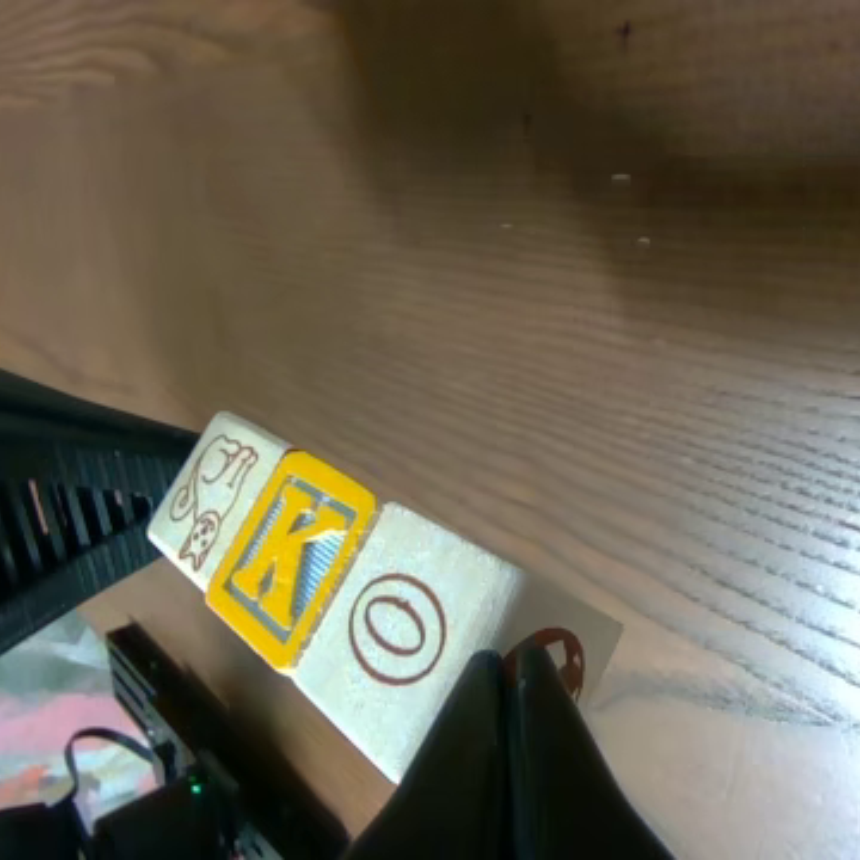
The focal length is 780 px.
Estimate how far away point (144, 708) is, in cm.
56.5
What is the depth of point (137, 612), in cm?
60.6
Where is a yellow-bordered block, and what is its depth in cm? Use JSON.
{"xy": [275, 581], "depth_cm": 12.6}
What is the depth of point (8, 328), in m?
0.797
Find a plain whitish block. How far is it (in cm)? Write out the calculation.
Location: (435, 600)
Opposite edges: (388, 775), (506, 564)
Size in pixels = √((506 − 388)² + (775 − 564)²) = 242 px
Real size ≈ 3.1 cm
Distance from the camera = focal length × real size ÷ size in pixels = 780 × 3.1 ÷ 242 = 10.0 cm
